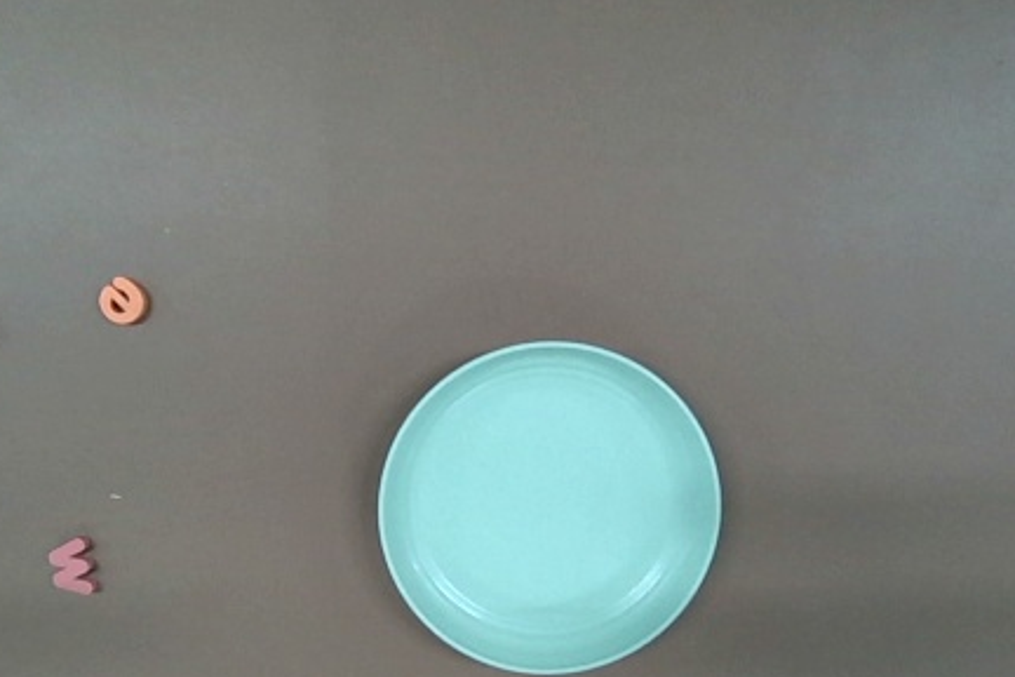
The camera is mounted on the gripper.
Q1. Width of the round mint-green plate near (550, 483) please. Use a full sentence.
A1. The real-world width of the round mint-green plate near (550, 483) is close to 19.7 centimetres.

